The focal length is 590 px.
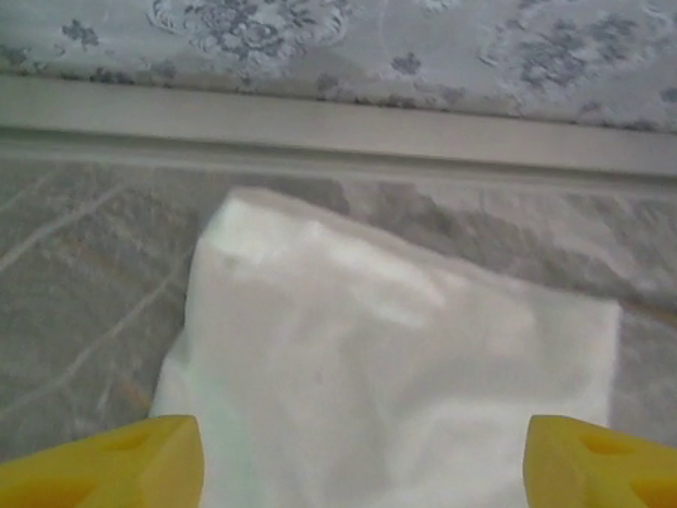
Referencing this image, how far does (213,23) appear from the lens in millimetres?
194

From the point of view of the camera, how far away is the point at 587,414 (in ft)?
0.696

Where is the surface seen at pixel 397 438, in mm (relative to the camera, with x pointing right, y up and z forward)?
(20, -62, 199)

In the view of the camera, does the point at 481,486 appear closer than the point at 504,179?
Yes

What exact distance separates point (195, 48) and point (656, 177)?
207 millimetres

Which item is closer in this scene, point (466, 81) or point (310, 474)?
point (310, 474)

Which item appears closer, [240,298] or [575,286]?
[240,298]

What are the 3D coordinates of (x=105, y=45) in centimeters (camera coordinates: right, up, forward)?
(-8.2, 7.4, 20.6)

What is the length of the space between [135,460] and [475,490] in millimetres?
153

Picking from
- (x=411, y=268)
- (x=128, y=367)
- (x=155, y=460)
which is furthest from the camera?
(x=411, y=268)

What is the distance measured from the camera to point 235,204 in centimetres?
20.8

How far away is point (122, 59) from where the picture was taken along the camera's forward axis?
21.4 centimetres

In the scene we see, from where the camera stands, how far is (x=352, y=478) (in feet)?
0.637

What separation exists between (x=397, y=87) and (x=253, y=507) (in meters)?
0.161

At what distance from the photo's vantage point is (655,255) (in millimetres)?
233

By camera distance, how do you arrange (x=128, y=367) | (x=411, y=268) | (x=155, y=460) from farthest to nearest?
(x=411, y=268), (x=128, y=367), (x=155, y=460)

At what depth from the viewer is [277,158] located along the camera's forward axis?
0.735ft

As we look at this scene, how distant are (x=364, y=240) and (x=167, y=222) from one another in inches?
2.75

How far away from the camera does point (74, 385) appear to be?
188 millimetres

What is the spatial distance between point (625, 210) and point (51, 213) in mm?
217

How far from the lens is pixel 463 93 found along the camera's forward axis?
237 mm

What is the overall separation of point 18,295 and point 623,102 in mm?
243

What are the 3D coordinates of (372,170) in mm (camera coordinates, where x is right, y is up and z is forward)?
(13, 32, 225)
